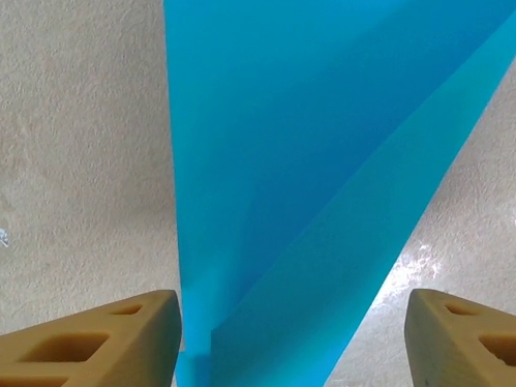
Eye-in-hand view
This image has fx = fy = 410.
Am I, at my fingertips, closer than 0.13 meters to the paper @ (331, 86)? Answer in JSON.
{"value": true}
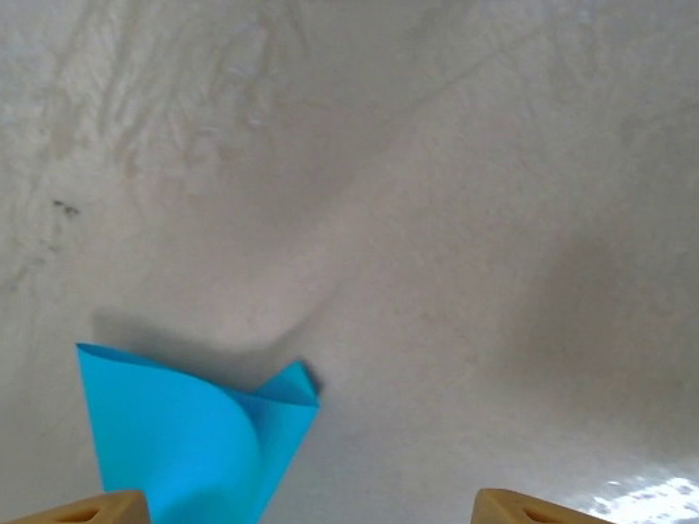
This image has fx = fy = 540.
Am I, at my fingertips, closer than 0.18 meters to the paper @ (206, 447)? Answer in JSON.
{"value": true}
